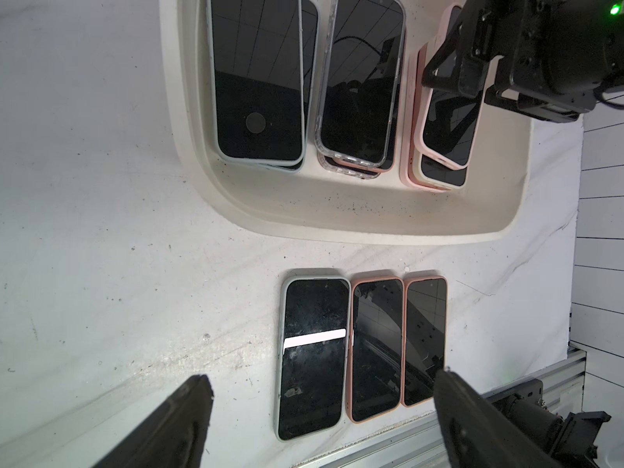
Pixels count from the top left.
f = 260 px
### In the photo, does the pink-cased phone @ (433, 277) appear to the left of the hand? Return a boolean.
False

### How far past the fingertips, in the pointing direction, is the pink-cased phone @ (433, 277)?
Approx. 22 centimetres

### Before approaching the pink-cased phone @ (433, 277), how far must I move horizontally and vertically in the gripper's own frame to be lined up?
16 centimetres to the right and 11 centimetres down

